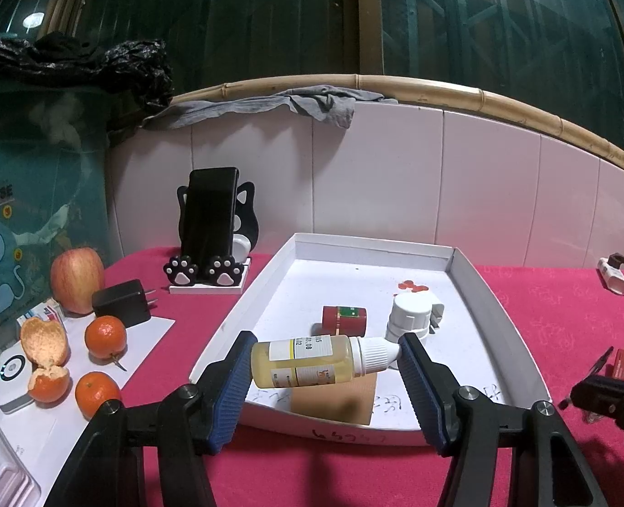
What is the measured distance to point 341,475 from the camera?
130 mm

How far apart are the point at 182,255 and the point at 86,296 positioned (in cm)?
14.3

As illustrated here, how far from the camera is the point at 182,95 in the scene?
15.72 inches

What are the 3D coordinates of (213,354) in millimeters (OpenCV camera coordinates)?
(-75, 74, 192)

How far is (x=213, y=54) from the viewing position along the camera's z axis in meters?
0.527

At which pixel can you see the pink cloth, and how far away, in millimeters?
[330,488], 122 millimeters

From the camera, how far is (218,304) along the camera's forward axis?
0.314m

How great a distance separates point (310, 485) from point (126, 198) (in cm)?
53.4

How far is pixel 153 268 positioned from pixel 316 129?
0.329 metres

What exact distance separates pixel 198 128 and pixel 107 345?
1.129 ft

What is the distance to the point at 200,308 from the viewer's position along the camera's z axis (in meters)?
0.303

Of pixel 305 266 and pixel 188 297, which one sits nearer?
pixel 188 297

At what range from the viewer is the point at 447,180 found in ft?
1.267

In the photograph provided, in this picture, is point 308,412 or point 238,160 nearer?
point 308,412

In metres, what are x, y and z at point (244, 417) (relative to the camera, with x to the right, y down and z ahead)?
(-0.046, 0.105, 0.156)

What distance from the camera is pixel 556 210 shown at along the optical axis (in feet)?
1.214

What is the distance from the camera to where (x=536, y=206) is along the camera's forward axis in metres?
0.375

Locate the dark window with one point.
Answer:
(34, 18)

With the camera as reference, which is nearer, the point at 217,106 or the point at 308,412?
the point at 308,412
